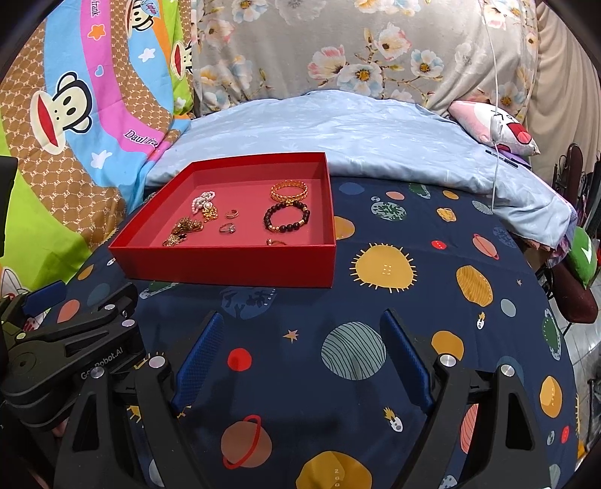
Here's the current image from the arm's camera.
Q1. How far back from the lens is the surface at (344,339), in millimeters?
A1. 168 mm

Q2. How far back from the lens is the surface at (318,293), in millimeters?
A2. 201 mm

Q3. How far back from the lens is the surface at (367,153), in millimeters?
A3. 396 mm

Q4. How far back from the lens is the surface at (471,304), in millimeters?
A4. 179 mm

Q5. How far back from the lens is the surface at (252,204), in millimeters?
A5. 329 mm

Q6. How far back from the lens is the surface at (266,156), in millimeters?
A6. 364 mm

